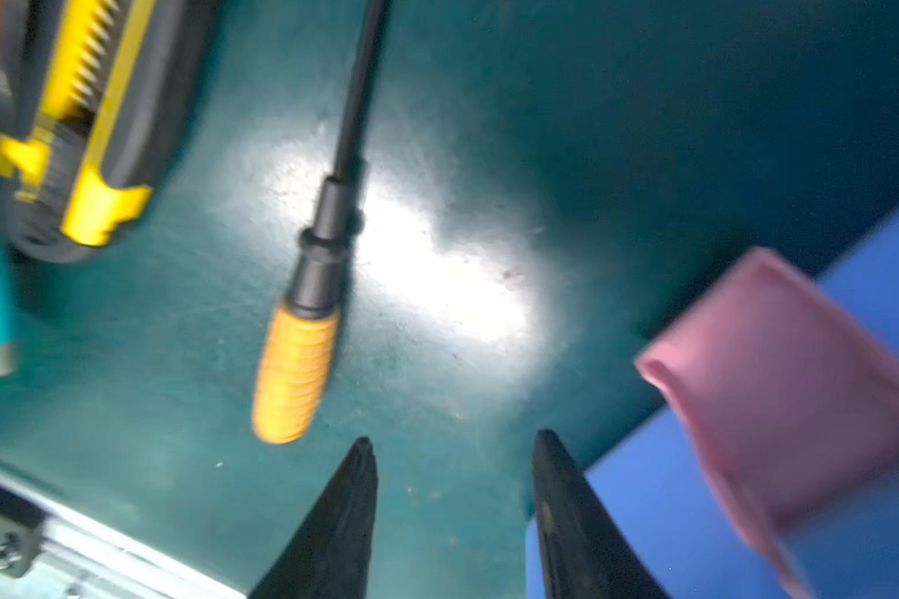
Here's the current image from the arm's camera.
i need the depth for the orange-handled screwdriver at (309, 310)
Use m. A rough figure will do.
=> 0.13m
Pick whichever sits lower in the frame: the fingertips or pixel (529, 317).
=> the fingertips
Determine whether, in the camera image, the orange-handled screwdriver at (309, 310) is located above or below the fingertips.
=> above
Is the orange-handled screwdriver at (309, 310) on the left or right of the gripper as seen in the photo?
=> left
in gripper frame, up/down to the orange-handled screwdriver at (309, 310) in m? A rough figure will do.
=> 0.01m up
